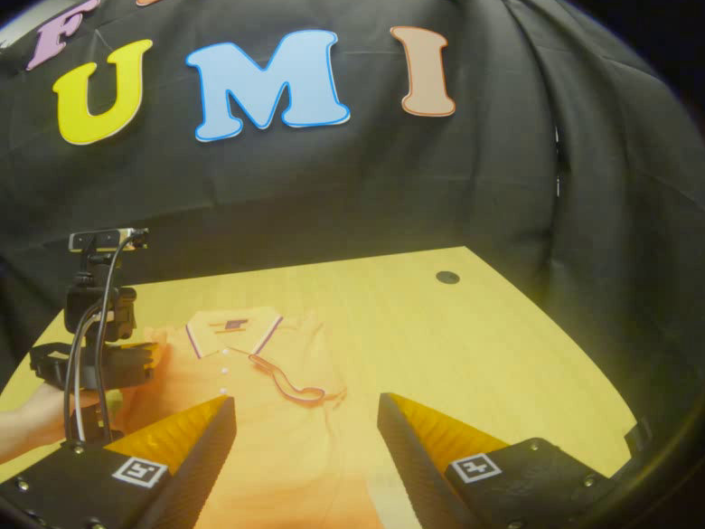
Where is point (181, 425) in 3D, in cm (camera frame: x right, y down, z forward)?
(-7.5, 8.4, 9.5)

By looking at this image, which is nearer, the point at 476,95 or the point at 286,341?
the point at 286,341

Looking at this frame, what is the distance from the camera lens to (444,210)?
73.6 cm

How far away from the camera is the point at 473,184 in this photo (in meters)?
0.710

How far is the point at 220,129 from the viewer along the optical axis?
523mm

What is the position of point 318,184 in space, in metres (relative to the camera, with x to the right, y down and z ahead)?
(-0.073, -0.210, 0.637)

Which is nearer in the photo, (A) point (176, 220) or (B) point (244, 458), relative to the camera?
(B) point (244, 458)

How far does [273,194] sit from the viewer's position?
623mm

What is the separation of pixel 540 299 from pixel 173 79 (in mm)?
1195

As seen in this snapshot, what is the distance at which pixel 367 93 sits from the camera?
0.553 meters

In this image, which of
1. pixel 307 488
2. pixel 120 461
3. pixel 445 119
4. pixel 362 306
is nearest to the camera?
pixel 120 461

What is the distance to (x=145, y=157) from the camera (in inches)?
19.57

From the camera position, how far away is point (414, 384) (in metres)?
0.376

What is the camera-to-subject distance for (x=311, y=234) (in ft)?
2.261

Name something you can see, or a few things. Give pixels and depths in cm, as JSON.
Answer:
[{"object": "shirt", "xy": [267, 469], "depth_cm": 23.9}, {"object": "folded sleeve", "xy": [290, 386], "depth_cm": 35.0}]

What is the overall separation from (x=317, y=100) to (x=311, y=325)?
534 mm

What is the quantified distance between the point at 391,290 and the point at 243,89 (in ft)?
1.951

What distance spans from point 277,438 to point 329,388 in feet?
0.328
